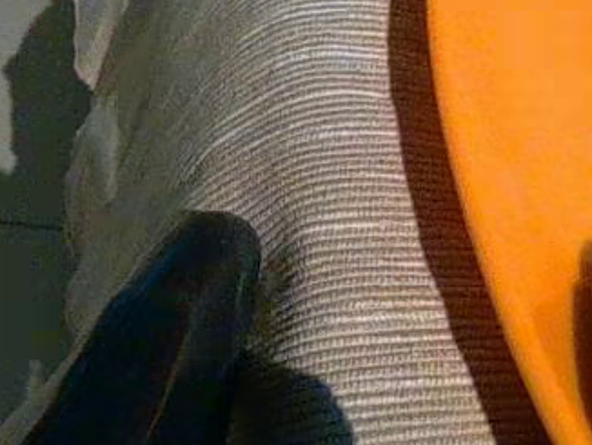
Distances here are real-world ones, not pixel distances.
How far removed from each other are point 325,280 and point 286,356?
0.011 meters

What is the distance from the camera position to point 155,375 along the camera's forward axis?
7.0 cm

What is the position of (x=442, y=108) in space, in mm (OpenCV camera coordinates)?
(21, -16, 102)

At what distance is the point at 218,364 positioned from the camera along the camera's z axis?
0.087 m

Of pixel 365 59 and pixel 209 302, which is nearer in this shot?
pixel 209 302

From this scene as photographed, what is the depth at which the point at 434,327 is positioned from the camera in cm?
9.4

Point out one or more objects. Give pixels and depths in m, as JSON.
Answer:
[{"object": "beige placemat", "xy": [327, 142], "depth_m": 0.106}]

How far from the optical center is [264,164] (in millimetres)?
108

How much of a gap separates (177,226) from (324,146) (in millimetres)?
23

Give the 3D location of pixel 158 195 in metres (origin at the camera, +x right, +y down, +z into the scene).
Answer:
(-0.024, -0.005, 0.134)

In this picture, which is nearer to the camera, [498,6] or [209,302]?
[209,302]

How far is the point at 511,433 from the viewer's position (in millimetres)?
89

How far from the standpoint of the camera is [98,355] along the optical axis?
72 mm

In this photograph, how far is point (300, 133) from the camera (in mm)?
108

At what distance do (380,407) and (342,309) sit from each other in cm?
1.3

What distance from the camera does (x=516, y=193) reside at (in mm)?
102
